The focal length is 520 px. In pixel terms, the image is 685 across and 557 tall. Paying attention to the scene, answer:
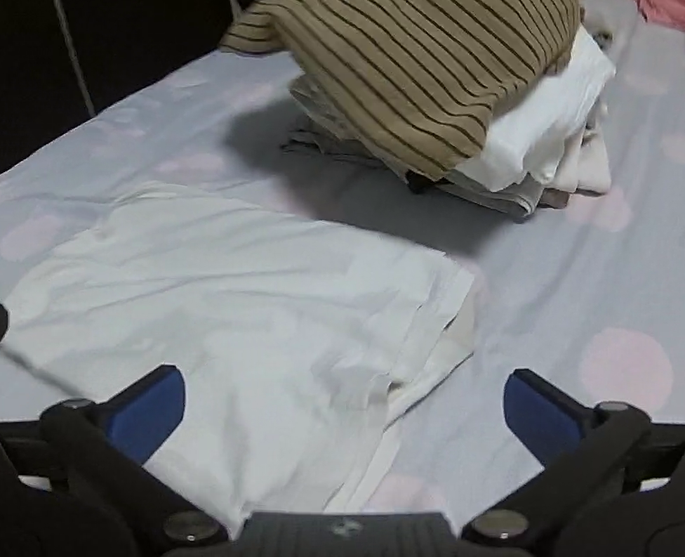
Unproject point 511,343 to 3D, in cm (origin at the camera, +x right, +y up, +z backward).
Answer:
(10.1, -4.0, -30.3)

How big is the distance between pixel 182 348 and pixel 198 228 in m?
0.120

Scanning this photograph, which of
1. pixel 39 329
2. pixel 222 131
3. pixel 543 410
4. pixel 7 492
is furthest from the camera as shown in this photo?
pixel 222 131

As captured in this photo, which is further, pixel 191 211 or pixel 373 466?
pixel 191 211

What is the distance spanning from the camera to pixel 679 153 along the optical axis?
430mm

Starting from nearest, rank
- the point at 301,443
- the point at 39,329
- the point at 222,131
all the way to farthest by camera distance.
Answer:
the point at 301,443 < the point at 39,329 < the point at 222,131

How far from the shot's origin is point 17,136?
3.955 feet

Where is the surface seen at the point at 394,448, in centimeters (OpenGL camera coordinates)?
(2.7, -8.9, -26.4)

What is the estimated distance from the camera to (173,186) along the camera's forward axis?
1.499 ft

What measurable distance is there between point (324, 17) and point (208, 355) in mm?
219

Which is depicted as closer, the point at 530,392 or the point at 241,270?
the point at 530,392

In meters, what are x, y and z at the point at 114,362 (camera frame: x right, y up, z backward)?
(-0.138, -0.052, -0.295)

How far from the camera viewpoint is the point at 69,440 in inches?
3.01

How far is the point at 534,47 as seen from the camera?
279mm

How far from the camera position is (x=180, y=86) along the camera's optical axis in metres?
0.642

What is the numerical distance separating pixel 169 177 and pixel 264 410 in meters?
0.306

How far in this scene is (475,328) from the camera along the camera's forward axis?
1.028ft

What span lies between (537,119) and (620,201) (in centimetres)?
14.4

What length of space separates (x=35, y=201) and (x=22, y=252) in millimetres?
86

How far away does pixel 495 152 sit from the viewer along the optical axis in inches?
11.51

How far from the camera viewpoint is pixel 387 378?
0.287 metres

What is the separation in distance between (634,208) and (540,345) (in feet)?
0.567
